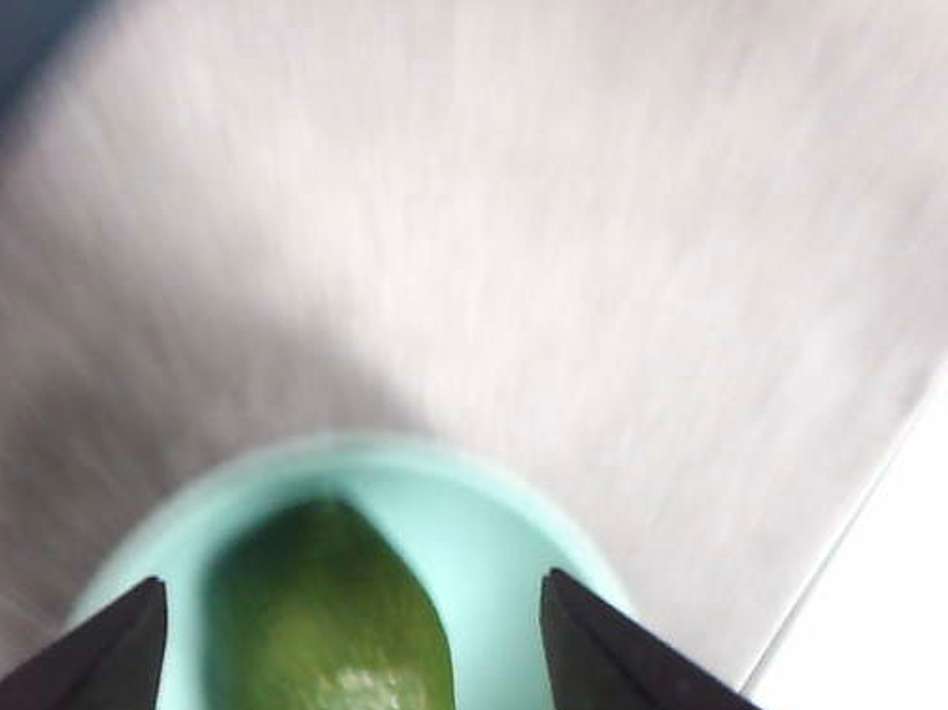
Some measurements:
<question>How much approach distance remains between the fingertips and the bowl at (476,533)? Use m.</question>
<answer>Approximately 0.071 meters.</answer>
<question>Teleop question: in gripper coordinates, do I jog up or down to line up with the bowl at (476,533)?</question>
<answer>Down.</answer>
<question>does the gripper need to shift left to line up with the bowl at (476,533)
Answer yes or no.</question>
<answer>no</answer>
